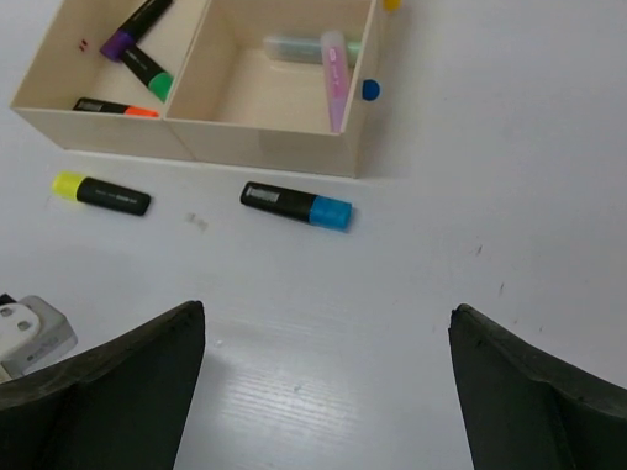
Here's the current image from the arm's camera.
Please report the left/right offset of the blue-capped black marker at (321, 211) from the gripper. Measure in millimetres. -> 16 mm left.
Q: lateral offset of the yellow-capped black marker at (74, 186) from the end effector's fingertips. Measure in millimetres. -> 267 mm left.
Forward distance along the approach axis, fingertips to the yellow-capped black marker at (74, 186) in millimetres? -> Approx. 278 mm.
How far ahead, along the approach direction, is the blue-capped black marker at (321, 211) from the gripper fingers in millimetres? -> Approx. 222 mm.
